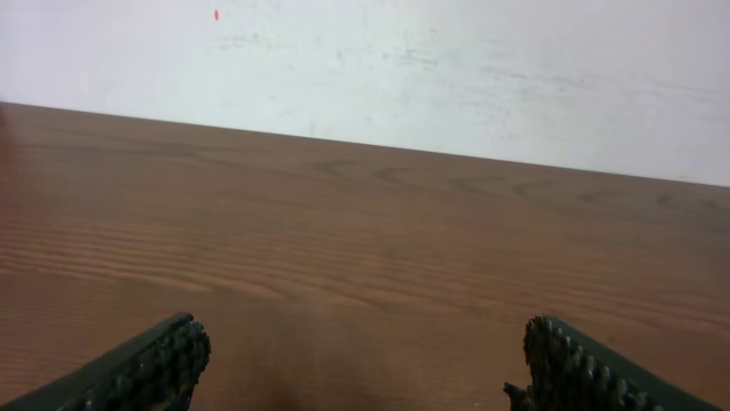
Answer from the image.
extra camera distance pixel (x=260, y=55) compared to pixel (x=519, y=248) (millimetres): 125
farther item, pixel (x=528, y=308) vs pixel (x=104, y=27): pixel (x=104, y=27)
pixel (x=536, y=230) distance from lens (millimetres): 444
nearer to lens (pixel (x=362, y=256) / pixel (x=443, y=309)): pixel (x=443, y=309)
